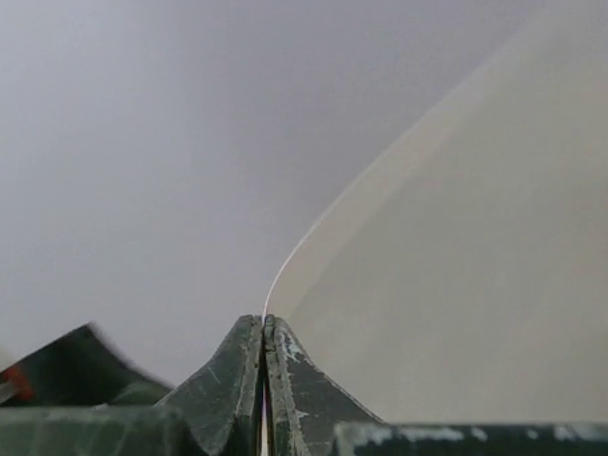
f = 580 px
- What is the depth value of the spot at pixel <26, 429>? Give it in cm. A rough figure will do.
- approx. 3 cm
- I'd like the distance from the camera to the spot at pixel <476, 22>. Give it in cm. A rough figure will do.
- approx. 60 cm
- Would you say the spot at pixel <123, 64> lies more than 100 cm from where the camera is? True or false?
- false
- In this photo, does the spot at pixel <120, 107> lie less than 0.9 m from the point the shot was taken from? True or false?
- true
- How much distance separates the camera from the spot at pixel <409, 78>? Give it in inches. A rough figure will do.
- approx. 24 in
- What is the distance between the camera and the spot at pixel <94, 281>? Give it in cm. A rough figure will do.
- approx. 62 cm
